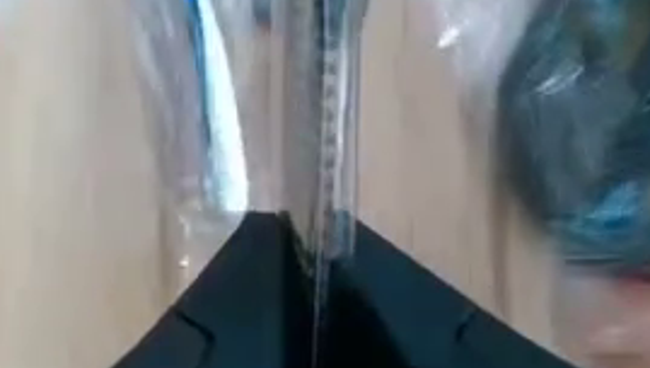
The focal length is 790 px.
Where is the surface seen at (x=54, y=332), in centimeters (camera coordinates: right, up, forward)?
(-6.4, -3.5, 18.2)

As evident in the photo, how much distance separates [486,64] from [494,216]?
0.04m

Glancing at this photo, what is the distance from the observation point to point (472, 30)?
20.3 centimetres

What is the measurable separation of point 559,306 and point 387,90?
6.5cm

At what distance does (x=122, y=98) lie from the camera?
0.19 m

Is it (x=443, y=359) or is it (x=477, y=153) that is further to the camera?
(x=477, y=153)

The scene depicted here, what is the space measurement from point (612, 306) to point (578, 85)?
53 millimetres

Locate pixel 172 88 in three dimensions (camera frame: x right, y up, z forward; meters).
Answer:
(-0.038, 0.024, 0.192)

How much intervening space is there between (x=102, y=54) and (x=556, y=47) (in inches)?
4.45

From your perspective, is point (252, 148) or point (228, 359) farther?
point (252, 148)

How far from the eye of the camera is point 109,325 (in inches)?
7.24

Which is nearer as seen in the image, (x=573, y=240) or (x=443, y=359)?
(x=443, y=359)

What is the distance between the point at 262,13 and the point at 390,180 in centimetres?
5.3

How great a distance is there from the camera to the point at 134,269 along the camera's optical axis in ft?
0.61

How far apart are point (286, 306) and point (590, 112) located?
0.13 m

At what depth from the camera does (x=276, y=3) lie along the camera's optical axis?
0.20 metres

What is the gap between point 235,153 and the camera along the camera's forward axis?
0.19 metres

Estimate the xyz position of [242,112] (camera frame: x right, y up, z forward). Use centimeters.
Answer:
(-2.1, 1.8, 19.3)

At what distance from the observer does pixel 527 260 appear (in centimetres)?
19.7

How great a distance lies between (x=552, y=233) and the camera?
193 millimetres

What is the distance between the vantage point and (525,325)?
0.638 ft
